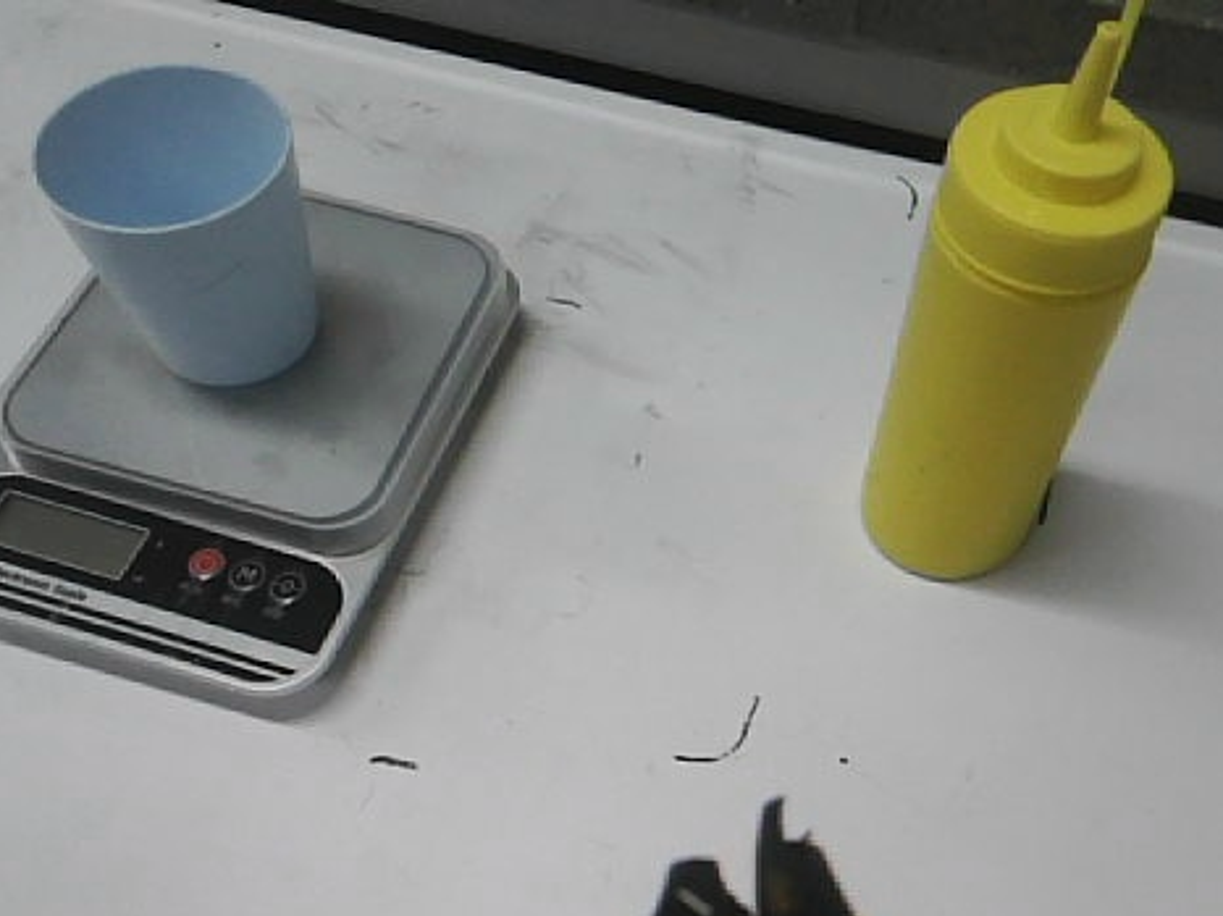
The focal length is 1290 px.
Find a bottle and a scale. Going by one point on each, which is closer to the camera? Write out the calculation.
Bottle: pixel (1009, 332), depth ≈ 35.3 cm
Scale: pixel (221, 476), depth ≈ 43.2 cm
Depths: 35.3 < 43.2
Closer: bottle
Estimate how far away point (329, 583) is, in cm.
43.0
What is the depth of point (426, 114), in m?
0.591
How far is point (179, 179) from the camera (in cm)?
42.5
